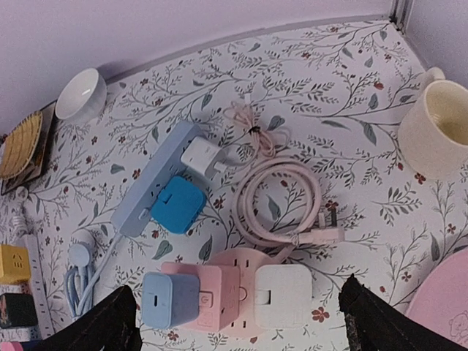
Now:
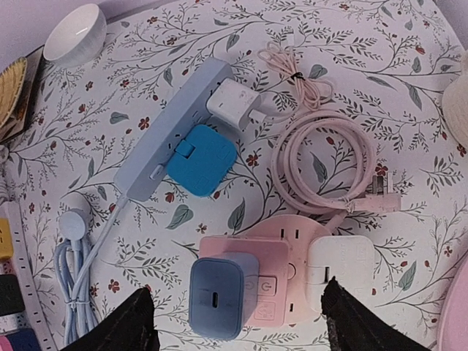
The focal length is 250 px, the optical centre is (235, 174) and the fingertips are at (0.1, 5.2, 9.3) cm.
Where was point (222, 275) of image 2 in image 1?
[160, 284]
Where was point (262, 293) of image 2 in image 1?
[202, 305]
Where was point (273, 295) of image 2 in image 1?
[210, 306]
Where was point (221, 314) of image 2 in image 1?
[159, 310]
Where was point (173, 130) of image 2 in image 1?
[154, 181]
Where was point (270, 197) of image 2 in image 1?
[232, 234]
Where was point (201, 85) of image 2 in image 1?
[174, 144]
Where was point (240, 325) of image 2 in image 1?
[173, 320]
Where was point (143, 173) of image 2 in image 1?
[132, 215]
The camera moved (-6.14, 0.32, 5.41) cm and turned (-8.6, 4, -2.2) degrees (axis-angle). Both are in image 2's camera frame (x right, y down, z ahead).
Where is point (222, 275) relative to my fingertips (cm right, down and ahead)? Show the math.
In image 1: (160, 284)
Lens distortion: too large to triangulate
Depth: about 11.1 cm
Right of the camera: about -0.6 cm
Down from the camera: about 4.8 cm
Offset = (right, down, depth) - fingertips = (-0.6, 4.8, 11.1) - (0.1, 5.2, 9.3) = (-0.7, -0.4, 1.8) cm
If I closed now, would that point be between the fingertips? no
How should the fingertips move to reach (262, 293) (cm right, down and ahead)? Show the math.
In image 1: (202, 305)
Lens distortion: too large to triangulate
Depth: about 14.3 cm
Right of the camera: about 1.7 cm
Down from the camera: about 7.4 cm
Offset = (right, down, depth) - fingertips = (1.7, 7.4, 14.3) - (0.1, 5.2, 9.3) = (1.6, 2.2, 5.0) cm
If I closed now, would that point be between the fingertips? no
